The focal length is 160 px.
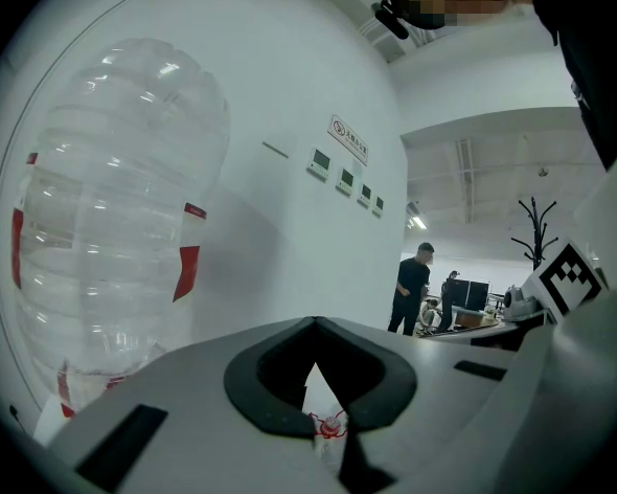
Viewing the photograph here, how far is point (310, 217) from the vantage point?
0.469 metres

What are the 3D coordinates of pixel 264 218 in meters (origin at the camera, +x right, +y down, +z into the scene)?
(-0.111, -0.072, 0.382)

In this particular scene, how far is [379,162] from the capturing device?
0.714 metres

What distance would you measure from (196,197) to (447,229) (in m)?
5.444

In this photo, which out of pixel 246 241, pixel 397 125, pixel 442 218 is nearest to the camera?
pixel 246 241

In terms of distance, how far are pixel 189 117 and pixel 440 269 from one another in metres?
5.444

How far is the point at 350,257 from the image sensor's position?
1.963ft

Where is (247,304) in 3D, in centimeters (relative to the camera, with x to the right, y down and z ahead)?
(-15.1, 14.1, 36.5)

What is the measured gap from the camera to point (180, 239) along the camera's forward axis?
0.126m

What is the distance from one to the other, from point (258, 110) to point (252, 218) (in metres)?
0.308

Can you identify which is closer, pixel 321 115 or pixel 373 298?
pixel 321 115

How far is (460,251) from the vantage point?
10.631 ft

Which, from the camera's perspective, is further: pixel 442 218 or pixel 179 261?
pixel 442 218

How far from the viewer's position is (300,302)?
18.18 inches

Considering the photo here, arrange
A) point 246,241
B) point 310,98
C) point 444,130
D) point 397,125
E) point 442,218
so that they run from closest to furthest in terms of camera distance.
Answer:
point 246,241 < point 310,98 < point 444,130 < point 397,125 < point 442,218

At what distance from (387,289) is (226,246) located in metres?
0.834

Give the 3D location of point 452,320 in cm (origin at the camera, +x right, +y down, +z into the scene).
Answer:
(190.5, 100.8, 152.9)

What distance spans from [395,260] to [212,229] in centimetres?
92.9

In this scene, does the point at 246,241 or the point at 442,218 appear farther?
the point at 442,218

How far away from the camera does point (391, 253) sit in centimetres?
82.6

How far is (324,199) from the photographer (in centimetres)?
50.1

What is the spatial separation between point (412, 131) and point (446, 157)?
93.13 inches

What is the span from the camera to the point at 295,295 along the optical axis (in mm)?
450
